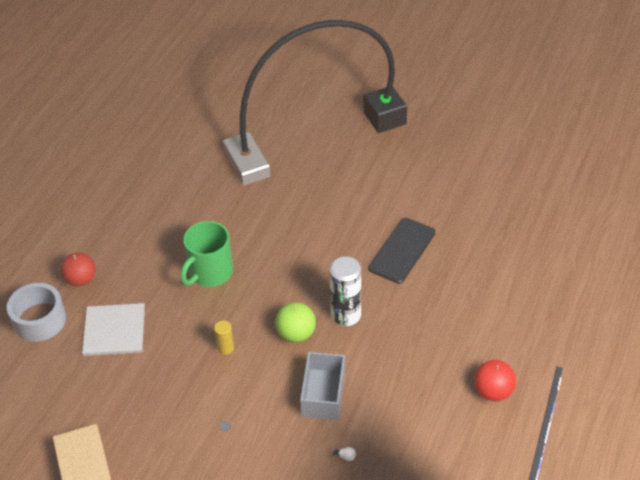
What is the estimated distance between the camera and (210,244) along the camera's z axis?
210.1 centimetres

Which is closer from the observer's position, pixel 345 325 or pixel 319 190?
pixel 345 325

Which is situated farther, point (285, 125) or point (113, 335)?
point (285, 125)

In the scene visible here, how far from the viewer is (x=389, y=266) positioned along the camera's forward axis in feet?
6.828

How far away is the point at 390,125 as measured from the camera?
2320mm

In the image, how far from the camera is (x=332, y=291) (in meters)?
1.946

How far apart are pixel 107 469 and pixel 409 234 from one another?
2.332 feet

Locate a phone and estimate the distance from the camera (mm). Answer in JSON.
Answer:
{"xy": [402, 250], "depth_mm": 2106}

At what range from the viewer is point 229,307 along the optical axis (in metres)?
2.038

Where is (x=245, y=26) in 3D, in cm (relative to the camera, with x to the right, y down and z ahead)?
(-16.8, -48.1, 256.6)

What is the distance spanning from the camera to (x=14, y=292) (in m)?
2.011

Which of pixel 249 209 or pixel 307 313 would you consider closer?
pixel 307 313

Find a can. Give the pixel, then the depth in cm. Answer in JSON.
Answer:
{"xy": [345, 290], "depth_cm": 192.5}

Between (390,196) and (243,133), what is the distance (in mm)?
311

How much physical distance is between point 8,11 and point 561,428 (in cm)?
158.6

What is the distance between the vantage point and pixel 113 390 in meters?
1.927

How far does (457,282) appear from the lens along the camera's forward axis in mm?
2063

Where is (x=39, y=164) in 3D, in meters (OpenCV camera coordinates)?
(-0.564, -0.152, 2.291)

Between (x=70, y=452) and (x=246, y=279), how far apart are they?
0.460m
